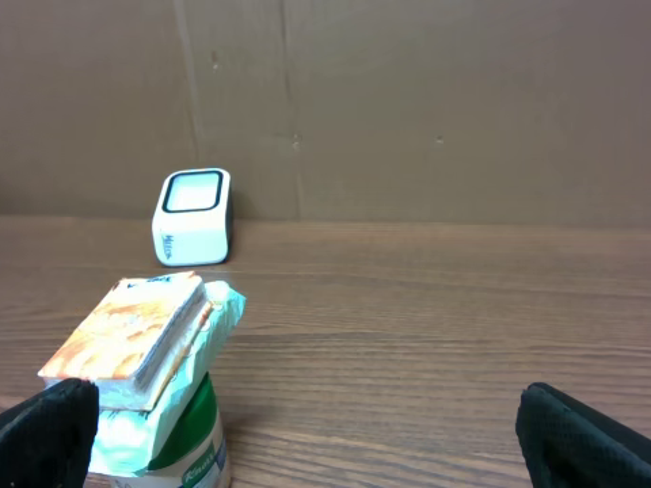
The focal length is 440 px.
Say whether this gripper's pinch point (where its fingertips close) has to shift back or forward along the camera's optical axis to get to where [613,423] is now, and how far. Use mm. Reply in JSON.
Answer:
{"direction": "back", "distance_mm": 21}

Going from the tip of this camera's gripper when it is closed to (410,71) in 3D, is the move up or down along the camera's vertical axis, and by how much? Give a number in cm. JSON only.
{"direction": "up", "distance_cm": 24.6}

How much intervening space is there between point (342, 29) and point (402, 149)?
0.548 ft

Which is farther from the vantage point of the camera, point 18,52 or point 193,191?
point 18,52

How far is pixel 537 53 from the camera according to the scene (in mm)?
506

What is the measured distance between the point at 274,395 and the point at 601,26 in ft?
1.676

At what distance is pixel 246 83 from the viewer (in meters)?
0.584

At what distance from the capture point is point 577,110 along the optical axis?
1.725ft

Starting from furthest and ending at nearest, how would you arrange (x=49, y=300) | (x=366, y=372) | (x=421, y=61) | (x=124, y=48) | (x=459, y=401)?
(x=124, y=48)
(x=421, y=61)
(x=49, y=300)
(x=366, y=372)
(x=459, y=401)

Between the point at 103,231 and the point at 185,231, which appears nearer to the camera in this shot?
the point at 185,231

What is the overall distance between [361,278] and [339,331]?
0.323ft

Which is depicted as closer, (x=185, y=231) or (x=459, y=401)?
(x=459, y=401)

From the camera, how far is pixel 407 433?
0.305 m

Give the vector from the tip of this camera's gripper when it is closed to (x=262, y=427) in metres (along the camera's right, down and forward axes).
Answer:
(-0.042, 0.097, 0.219)

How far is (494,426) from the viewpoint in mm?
307

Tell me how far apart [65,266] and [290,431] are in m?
0.413

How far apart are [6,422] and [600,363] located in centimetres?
40.1

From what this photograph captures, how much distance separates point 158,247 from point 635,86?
1.907 ft

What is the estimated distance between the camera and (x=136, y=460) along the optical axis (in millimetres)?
188

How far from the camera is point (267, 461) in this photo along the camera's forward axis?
0.290m

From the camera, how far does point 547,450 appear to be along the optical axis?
0.279ft

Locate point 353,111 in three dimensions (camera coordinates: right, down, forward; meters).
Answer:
(0.036, -0.172, 0.575)

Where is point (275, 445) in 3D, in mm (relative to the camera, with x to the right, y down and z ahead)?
(-34, 138, 300)

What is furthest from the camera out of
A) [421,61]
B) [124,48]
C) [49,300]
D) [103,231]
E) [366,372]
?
[103,231]

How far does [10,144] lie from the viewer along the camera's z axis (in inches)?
27.70

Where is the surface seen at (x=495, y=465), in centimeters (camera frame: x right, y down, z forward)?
(10.7, 14.0, 28.0)

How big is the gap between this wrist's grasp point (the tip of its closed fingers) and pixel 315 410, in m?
0.249
